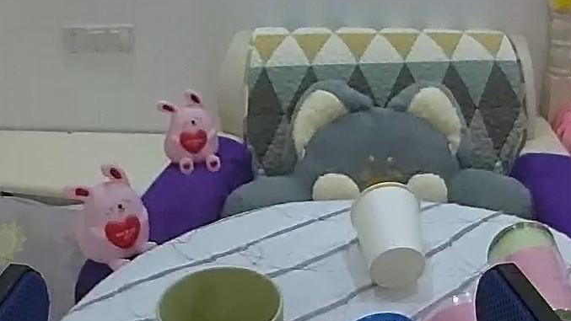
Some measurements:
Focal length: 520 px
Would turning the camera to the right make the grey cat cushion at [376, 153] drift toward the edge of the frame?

no

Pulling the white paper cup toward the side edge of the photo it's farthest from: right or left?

left

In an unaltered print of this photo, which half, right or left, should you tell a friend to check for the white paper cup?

right

